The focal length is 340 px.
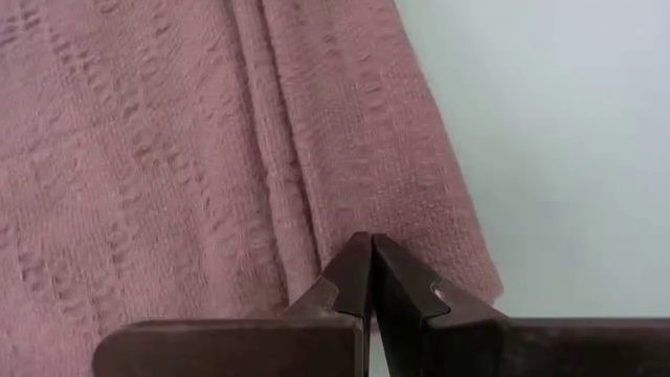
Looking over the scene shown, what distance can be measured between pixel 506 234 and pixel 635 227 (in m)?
0.05

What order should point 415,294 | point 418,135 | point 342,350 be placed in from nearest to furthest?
point 342,350 < point 415,294 < point 418,135

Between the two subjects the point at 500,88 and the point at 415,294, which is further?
the point at 500,88

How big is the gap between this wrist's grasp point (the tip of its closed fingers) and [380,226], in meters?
0.009

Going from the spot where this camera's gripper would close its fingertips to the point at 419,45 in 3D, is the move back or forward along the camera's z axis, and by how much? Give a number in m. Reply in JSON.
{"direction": "forward", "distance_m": 0.028}

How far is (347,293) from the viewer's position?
67 millimetres

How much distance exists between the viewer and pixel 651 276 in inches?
4.70

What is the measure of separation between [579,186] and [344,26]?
4.15 inches

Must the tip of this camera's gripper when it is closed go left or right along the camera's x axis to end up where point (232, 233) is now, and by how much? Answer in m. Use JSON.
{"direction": "left", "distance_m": 0.048}

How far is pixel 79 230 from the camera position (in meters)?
0.13

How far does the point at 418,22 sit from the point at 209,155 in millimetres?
100

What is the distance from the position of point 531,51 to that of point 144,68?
6.12 inches

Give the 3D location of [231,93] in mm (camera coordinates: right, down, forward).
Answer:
(-40, -37, 127)

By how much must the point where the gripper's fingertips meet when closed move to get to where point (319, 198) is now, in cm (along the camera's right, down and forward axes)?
(-1.6, -1.7, 0.7)

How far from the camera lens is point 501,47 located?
0.14m

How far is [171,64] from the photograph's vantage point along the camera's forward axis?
0.13 m

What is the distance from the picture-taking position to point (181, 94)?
13.3cm

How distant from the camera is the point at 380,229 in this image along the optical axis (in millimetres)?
112

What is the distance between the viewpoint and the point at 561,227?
0.407ft

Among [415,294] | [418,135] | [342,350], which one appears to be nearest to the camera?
[342,350]

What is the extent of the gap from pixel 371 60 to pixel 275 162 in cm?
5.0

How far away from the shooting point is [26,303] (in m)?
0.13

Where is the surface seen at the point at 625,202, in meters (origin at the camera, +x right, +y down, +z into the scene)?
(0.106, 0.004, 0.124)

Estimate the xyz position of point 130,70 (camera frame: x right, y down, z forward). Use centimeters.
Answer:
(-8.4, -4.9, 13.5)

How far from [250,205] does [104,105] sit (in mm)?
75

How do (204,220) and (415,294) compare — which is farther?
(204,220)

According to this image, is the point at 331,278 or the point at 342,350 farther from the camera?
the point at 331,278
